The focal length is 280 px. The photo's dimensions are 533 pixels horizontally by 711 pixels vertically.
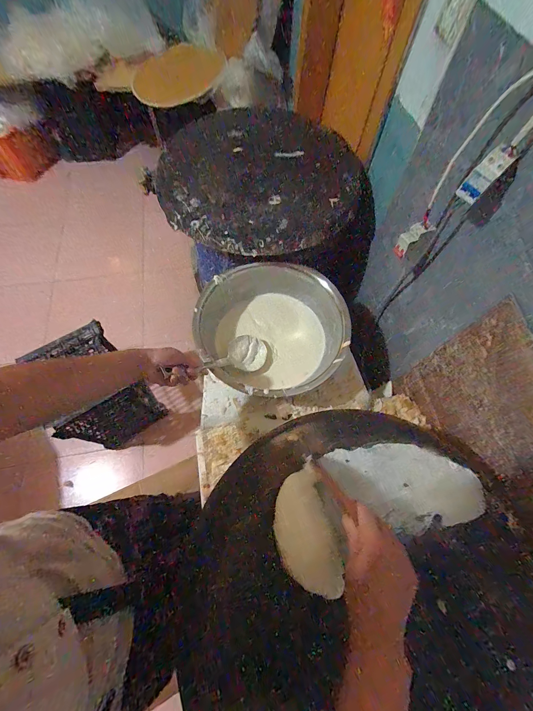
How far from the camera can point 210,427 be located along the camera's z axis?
74.6 cm

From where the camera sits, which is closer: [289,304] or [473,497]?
[473,497]

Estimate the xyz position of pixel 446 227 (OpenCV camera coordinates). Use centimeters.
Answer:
(38.7, -27.7, 61.3)

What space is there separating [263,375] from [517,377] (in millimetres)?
528

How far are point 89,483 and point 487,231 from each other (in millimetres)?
1455

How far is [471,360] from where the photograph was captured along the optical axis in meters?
0.589

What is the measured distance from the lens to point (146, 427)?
1.206 meters

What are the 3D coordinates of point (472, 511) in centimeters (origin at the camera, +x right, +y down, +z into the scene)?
(32.4, 24.6, 44.8)

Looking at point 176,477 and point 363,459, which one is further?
point 176,477

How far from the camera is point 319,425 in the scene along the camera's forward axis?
50.0 cm

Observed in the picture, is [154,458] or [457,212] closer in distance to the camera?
[457,212]

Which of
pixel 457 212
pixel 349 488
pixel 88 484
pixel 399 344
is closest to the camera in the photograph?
pixel 349 488

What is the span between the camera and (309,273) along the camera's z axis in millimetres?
825

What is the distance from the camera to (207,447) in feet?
2.384

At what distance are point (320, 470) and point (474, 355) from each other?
0.403 metres

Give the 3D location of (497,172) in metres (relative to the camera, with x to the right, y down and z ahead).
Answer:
(0.364, -0.288, 0.449)

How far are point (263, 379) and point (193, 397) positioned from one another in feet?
1.922

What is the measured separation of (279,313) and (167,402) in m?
0.698

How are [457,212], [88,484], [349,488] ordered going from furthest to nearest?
[88,484] > [457,212] > [349,488]

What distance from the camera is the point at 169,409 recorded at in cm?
124.2

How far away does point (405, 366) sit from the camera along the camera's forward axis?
0.830 m

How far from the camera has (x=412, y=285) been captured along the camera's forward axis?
0.756 meters

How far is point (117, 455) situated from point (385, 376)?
3.491 feet
